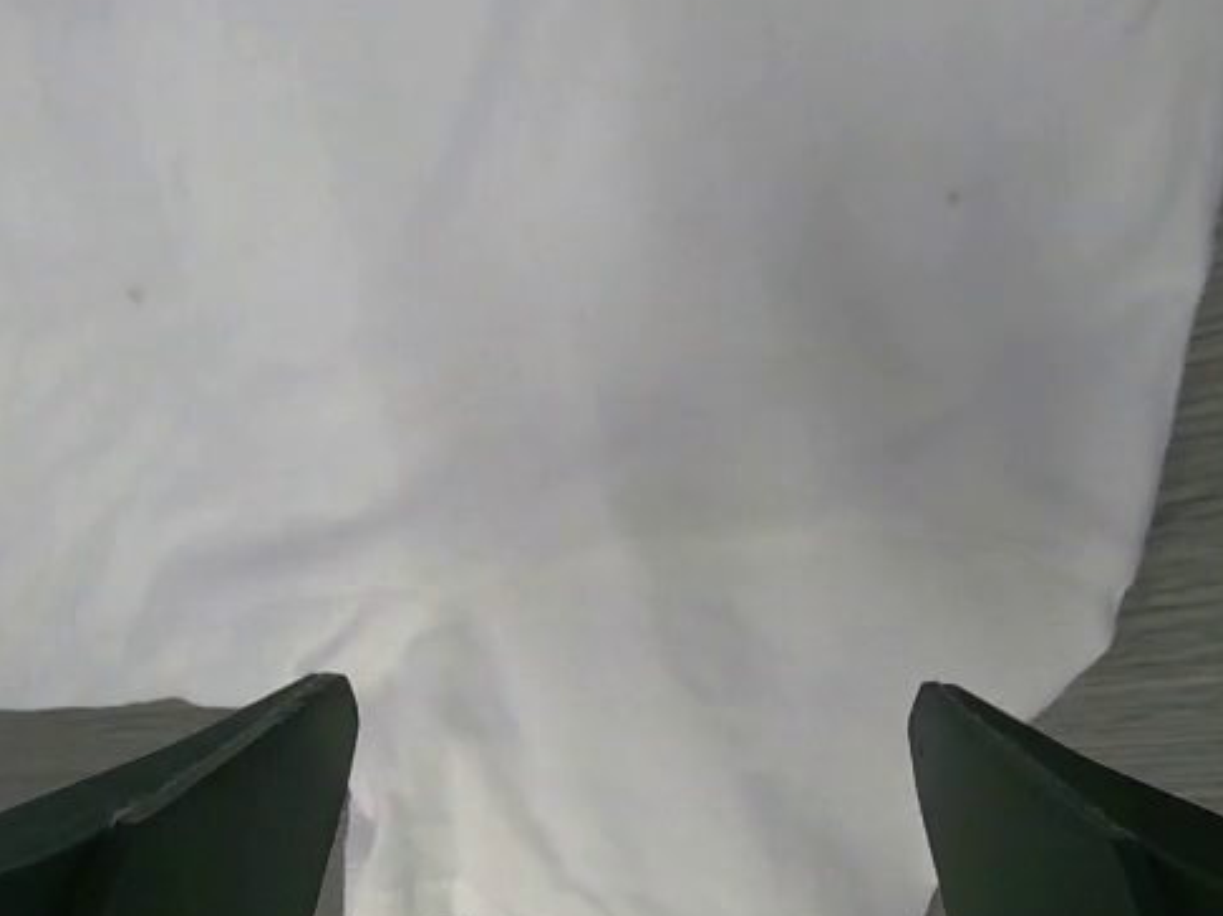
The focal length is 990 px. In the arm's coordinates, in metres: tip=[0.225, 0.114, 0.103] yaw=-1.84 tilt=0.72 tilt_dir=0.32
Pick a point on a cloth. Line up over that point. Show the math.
Cloth: pixel (654, 372)
Spot straight below the gripper: (803, 562)
Offset right in the image ≈ -0.037 m
Offset up in the image ≈ 0.041 m
Image right, in the arm's axes = (cos(yaw), sin(yaw)) = (cos(-1.84), sin(-1.84)) = (-0.266, -0.964)
Image up, in the arm's axes = (-sin(yaw), cos(yaw)) = (0.964, -0.266)
Move = offset right · image right + offset up · image up = -0.037 · (-0.266, -0.964) + 0.041 · (0.964, -0.266) = (0.049, 0.025) m
Target = tip + move = (0.225, 0.114) + (0.049, 0.025) = (0.274, 0.139) m
Distance to move = √(0.049² + 0.025²) = 0.055 m
Lined up to begin with (within 0.02 m)? 0.055 ≥ 0.02, so no
